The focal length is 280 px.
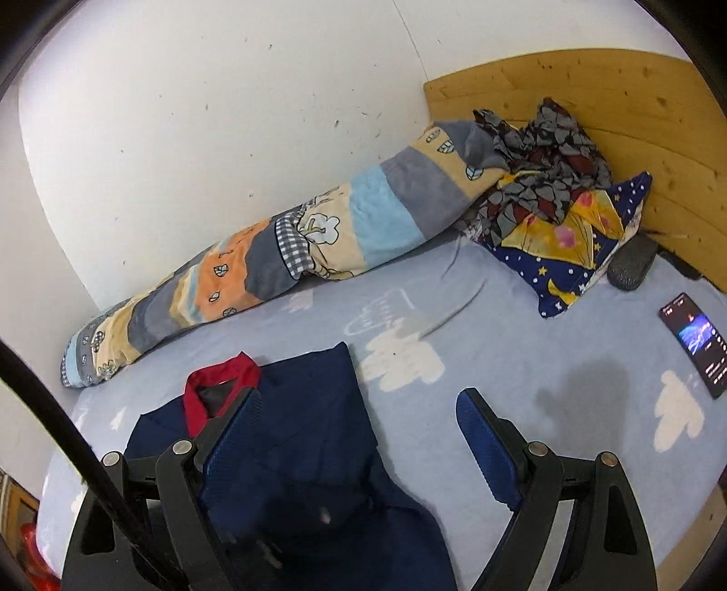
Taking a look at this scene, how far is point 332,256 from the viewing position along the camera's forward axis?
0.605 meters

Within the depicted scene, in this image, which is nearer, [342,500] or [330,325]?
[342,500]

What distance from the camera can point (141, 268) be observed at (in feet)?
3.446

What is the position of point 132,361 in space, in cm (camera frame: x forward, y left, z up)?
(71.3, 77.4, -16.8)

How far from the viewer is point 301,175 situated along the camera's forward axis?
103.1cm

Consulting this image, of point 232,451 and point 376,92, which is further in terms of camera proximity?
point 376,92

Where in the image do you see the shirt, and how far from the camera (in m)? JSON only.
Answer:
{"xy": [318, 432], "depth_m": 0.328}

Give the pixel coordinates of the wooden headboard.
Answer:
(591, 96)

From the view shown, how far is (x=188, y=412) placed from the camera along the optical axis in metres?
0.421

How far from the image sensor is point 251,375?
0.432 m

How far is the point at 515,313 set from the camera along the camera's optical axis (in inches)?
14.87

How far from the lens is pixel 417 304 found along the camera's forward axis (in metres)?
0.476

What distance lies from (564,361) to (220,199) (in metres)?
1.230

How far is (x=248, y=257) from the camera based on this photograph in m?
0.648

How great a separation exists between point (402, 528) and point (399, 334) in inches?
11.25

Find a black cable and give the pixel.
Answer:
[68, 432]

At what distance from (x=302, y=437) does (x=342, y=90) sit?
3.820 feet

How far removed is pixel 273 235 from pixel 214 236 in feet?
2.142

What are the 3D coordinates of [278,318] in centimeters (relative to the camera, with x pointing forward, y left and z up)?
(60.2, 17.9, -1.4)

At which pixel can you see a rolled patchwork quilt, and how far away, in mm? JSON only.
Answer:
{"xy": [296, 255], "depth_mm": 589}

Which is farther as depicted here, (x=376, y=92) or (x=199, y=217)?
(x=199, y=217)

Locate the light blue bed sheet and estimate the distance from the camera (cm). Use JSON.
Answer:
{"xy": [523, 355], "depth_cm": 32.0}

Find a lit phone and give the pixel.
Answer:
(695, 341)
